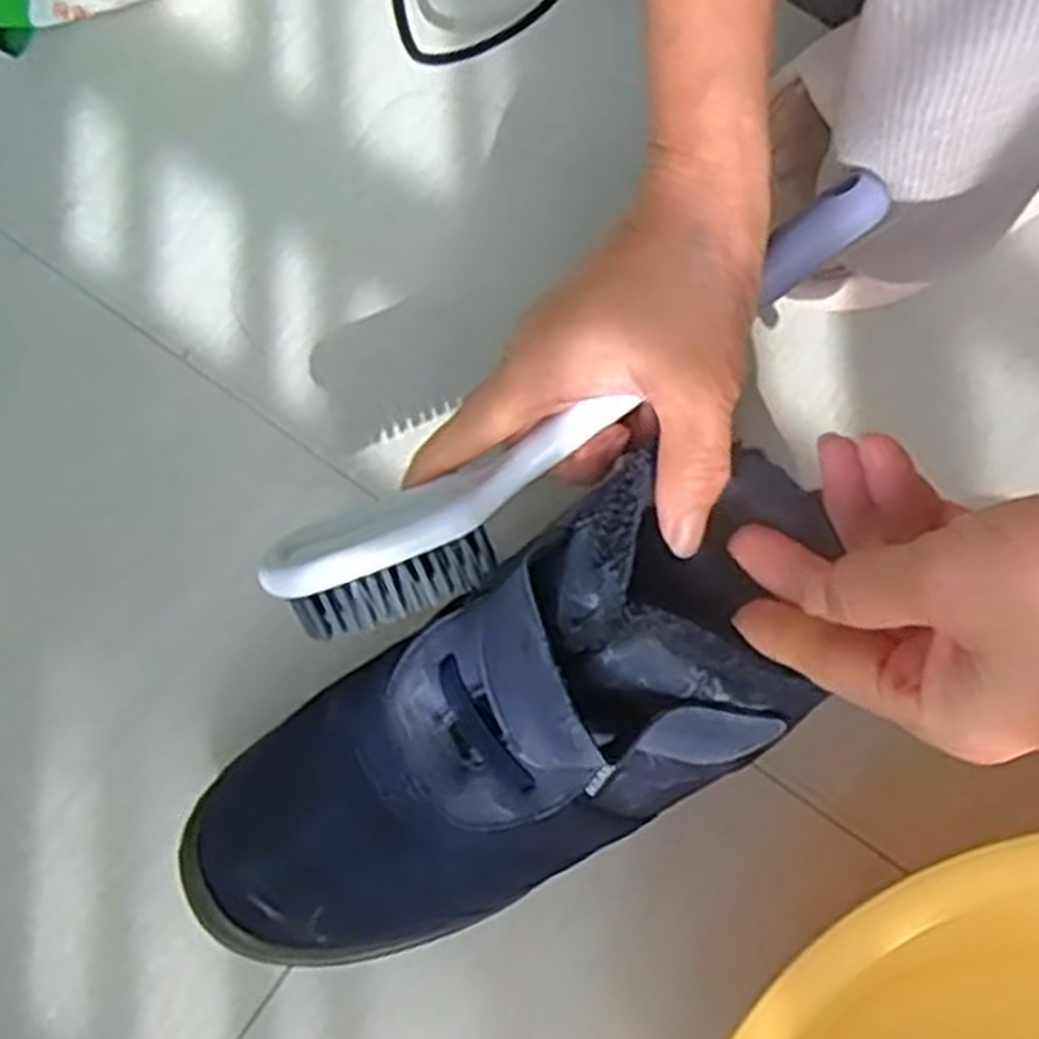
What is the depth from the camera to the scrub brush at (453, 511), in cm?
37.1
